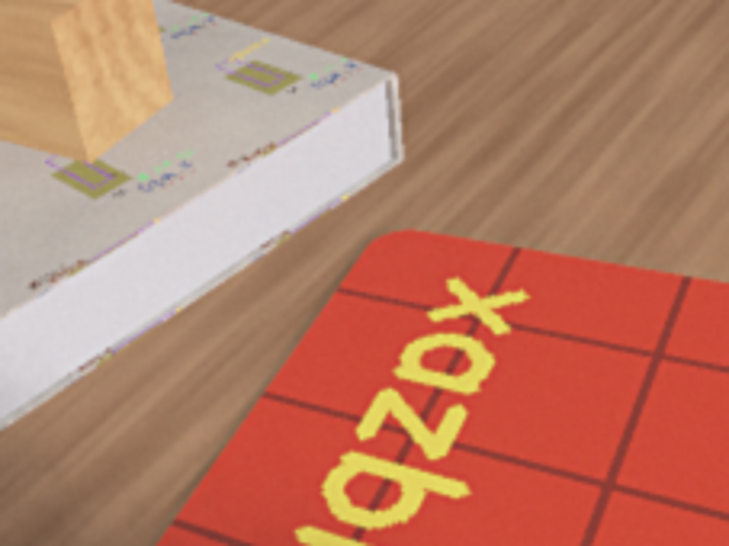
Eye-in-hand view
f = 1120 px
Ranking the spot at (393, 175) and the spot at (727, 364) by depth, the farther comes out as the spot at (393, 175).
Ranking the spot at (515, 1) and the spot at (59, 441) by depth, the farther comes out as the spot at (515, 1).
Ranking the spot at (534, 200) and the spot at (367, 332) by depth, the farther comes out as the spot at (534, 200).
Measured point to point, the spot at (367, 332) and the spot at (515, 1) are 0.167m apart.
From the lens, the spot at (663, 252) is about 0.259m away.
